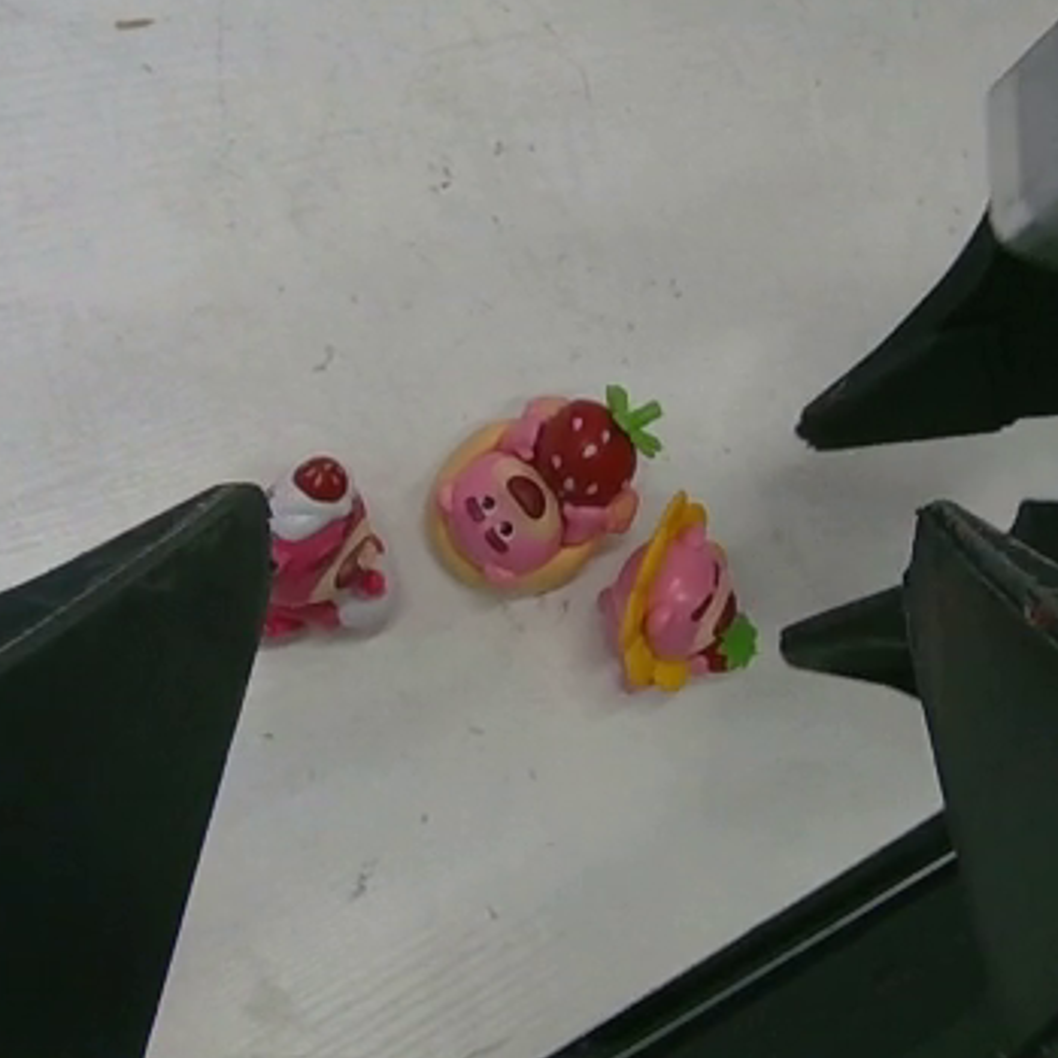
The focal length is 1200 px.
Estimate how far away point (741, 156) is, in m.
0.462
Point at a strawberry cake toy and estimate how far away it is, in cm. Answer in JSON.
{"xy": [532, 492], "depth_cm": 34.7}
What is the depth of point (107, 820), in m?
0.104
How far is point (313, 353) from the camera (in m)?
0.377
